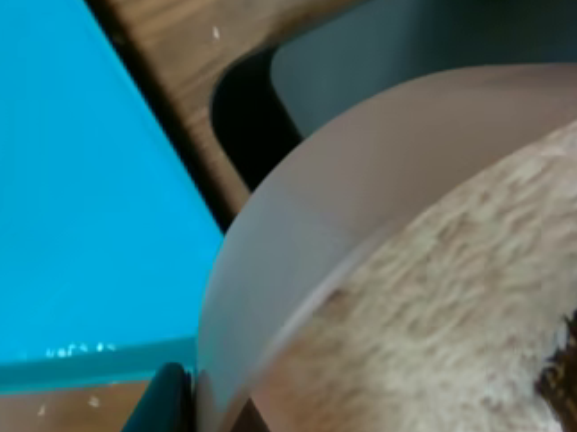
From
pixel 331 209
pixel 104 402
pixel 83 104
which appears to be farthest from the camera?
pixel 104 402

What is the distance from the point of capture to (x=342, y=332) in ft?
0.399

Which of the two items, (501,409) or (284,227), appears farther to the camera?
(501,409)

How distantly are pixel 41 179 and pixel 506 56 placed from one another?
227 mm

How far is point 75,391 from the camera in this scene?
40.9cm

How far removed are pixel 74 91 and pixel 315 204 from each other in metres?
0.211

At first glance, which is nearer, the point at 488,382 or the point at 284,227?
the point at 284,227

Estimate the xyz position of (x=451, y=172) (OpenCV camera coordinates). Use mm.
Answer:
(17, -5, 67)

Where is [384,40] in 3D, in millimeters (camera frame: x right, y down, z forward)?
(34, -63, 212)

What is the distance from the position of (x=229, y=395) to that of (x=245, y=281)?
1.9cm

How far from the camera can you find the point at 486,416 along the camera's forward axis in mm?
137

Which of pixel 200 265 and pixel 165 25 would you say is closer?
pixel 165 25

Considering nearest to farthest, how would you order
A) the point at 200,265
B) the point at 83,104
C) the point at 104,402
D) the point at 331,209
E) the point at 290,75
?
1. the point at 331,209
2. the point at 290,75
3. the point at 83,104
4. the point at 200,265
5. the point at 104,402

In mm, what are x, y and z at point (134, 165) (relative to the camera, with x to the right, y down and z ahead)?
(-75, -25, 275)

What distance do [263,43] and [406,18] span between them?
2.13 inches

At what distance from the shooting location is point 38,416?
447 mm

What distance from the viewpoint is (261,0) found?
0.712 ft

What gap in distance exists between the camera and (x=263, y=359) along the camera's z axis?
0.069 meters

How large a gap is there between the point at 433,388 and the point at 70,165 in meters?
0.219

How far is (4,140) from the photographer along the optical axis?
288mm

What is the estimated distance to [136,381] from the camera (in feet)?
1.240

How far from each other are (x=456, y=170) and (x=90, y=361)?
362 mm

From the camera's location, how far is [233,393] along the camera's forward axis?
0.072 meters
